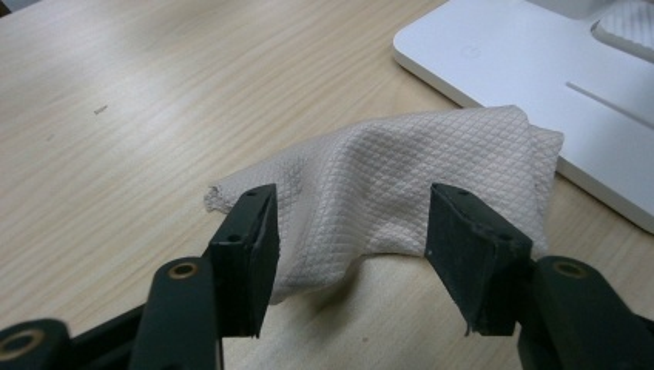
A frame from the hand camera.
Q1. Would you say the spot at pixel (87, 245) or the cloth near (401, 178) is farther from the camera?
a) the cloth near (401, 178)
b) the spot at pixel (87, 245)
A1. b

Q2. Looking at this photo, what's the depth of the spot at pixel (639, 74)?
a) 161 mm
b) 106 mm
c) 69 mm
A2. a

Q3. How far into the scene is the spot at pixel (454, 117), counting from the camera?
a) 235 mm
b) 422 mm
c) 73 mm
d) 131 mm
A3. d

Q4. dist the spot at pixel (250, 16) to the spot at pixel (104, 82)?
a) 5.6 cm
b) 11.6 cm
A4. b

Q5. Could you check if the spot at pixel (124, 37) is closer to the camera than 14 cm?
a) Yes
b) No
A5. b

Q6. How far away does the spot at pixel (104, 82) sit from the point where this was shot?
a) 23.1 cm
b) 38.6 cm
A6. a

